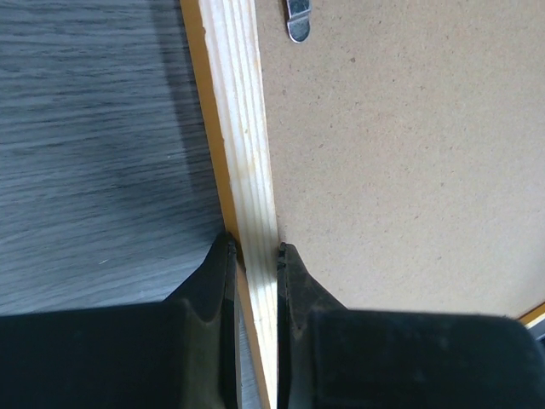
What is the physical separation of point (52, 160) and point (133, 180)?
0.93 inches

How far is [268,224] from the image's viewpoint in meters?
0.139

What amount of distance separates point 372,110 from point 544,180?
6.85 inches

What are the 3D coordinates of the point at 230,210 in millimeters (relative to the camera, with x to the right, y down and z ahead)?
(-15, 2, 133)

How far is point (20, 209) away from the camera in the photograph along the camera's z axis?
0.355 feet

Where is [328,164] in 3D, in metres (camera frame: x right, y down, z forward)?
(0.023, -0.016, 0.150)

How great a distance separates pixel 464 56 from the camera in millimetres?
156

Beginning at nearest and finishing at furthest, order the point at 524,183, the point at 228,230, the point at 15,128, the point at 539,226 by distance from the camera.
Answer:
1. the point at 15,128
2. the point at 228,230
3. the point at 524,183
4. the point at 539,226

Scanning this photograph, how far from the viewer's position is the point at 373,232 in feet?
0.611

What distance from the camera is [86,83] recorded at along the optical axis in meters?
0.100

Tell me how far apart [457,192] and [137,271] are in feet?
0.559

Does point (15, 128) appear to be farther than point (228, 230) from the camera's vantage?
No

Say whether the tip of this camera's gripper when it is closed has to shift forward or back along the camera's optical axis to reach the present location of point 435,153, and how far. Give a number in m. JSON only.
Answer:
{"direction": "forward", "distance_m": 0.030}

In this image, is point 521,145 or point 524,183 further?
point 524,183

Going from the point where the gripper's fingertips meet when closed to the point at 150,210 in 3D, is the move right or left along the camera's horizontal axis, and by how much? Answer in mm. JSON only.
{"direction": "left", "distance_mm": 39}

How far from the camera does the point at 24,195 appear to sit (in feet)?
0.351

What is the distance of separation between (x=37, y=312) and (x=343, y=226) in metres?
0.127

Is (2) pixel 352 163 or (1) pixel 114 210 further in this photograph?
(2) pixel 352 163

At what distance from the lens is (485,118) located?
184 millimetres

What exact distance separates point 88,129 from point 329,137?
0.279 ft

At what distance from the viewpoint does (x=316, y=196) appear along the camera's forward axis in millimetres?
156

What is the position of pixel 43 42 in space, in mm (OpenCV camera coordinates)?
(-58, -41, 92)

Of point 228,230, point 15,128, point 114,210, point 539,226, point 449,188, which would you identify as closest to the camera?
point 15,128

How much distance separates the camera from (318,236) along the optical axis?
169 millimetres

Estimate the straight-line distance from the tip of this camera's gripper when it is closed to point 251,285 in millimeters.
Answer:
15

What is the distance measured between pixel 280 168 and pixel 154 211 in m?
0.049

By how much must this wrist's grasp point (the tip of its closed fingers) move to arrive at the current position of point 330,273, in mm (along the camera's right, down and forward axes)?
(34, 16, 38)
